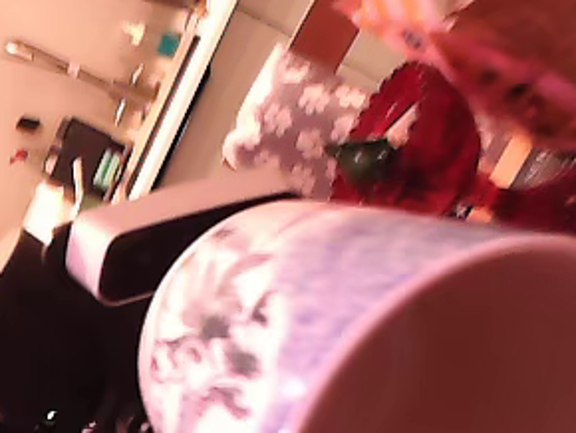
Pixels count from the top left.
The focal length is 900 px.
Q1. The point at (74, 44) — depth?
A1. Roughly 2.26 m from the viewpoint.

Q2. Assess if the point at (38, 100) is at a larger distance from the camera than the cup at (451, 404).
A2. yes

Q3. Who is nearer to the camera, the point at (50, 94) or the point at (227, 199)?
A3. That's the point at (227, 199).

